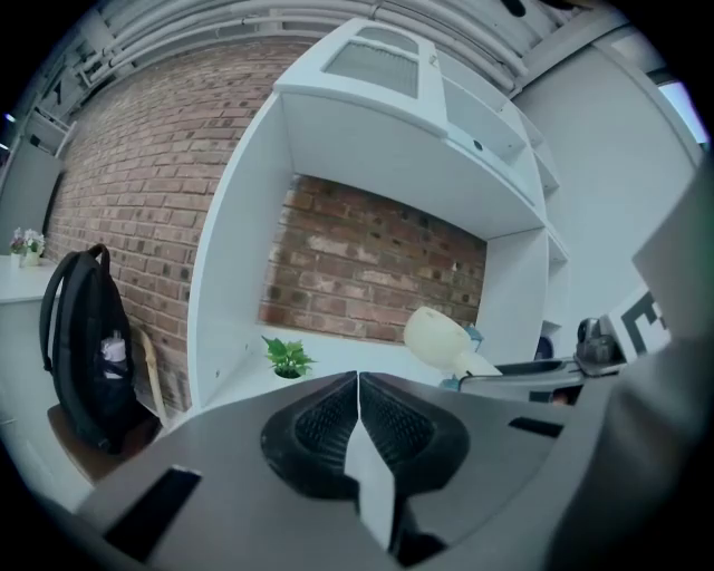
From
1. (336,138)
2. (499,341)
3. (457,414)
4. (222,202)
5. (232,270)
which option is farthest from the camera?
(499,341)

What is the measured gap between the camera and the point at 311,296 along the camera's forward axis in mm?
501

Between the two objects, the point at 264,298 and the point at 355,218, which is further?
the point at 355,218

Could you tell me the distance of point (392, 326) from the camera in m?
0.567

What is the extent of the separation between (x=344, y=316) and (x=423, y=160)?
1.527 ft

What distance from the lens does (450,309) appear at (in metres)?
0.624

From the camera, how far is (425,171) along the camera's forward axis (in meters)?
0.325

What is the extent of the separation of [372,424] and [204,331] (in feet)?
0.773

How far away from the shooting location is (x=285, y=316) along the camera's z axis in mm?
484

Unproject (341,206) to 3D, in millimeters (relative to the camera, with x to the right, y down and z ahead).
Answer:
(-51, -259, 512)

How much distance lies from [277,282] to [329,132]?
0.408 m

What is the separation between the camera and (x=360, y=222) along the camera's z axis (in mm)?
528

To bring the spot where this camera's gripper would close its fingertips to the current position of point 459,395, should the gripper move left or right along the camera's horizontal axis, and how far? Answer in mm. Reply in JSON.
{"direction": "right", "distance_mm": 42}

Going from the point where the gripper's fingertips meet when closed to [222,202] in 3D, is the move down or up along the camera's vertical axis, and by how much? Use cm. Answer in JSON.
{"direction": "up", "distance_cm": 15.9}

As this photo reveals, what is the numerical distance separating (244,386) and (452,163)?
1.984ft

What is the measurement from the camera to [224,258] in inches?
8.06

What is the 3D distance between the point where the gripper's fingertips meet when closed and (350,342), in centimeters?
35.8

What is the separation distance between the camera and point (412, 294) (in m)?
0.580

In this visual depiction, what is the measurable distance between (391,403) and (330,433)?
3.7 centimetres

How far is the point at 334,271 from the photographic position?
0.514 m

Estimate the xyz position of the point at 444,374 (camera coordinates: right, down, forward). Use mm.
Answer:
(297, 299, 505)

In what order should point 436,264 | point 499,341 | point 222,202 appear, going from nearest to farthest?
point 222,202
point 499,341
point 436,264

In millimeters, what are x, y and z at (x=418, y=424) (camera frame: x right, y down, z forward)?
(26, 58, 57)

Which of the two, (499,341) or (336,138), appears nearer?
(336,138)

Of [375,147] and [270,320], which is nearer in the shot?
[375,147]

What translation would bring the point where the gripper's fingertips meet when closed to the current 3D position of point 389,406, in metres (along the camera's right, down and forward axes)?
(0.008, 0.008, -0.035)

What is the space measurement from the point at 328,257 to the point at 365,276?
0.428 ft
